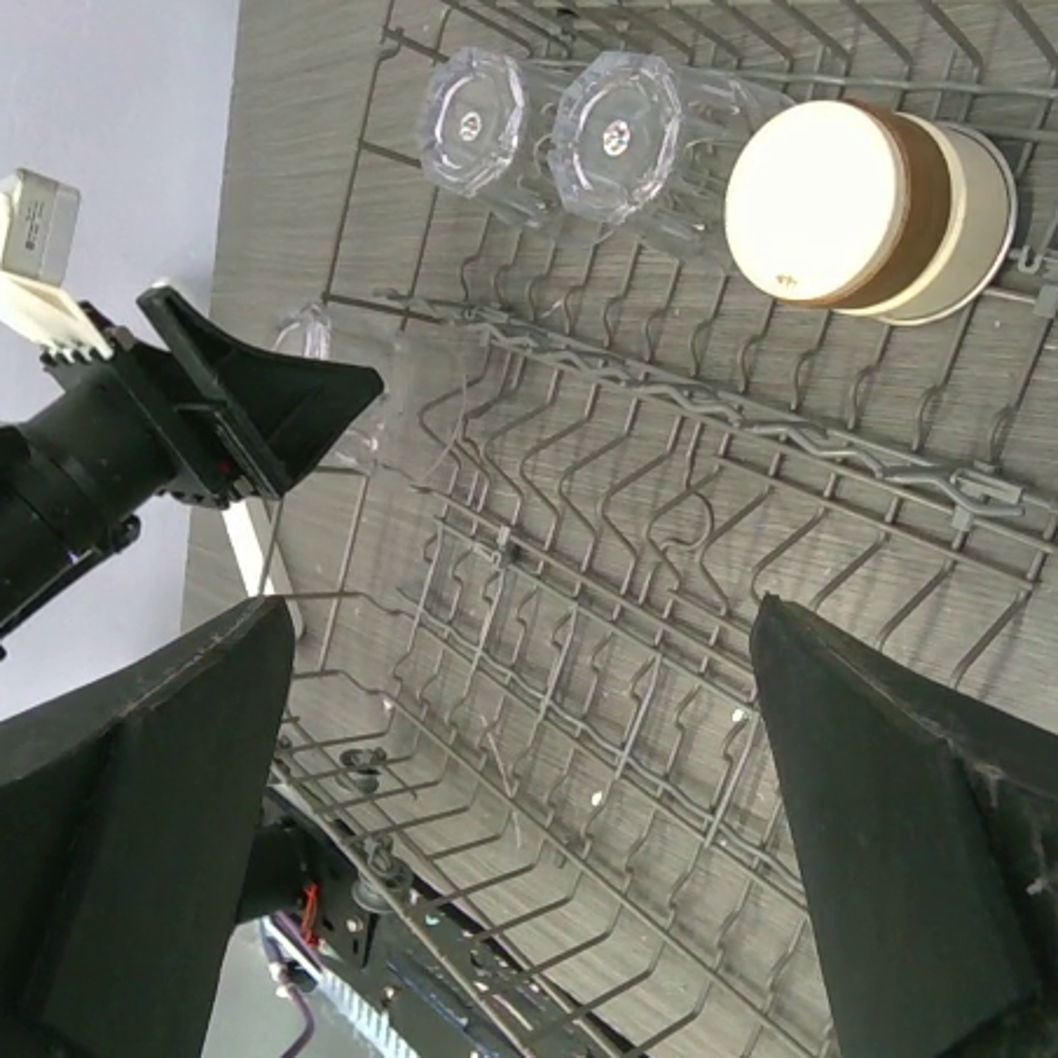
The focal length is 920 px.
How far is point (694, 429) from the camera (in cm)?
44.8
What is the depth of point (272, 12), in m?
0.734
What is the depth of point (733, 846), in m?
0.431
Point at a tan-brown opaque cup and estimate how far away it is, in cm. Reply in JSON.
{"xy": [864, 209], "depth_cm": 28.9}
